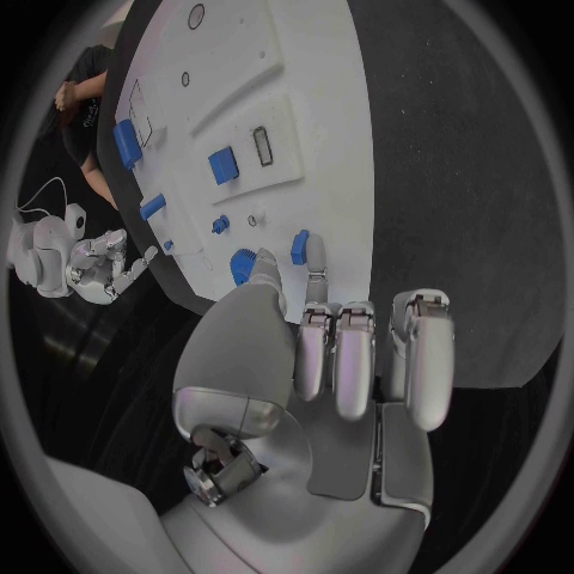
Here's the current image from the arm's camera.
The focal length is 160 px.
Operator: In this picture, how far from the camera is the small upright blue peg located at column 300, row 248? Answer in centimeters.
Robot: 13.4 centimeters.
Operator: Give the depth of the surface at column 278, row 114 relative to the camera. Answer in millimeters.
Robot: 91 millimeters.
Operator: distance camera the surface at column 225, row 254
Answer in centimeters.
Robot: 22.2 centimeters.
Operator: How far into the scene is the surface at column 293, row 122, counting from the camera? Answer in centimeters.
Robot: 9.6 centimeters.
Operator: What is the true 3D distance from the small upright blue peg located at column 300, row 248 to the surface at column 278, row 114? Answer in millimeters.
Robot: 86 millimeters.
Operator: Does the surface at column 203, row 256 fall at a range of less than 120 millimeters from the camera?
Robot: Nope.
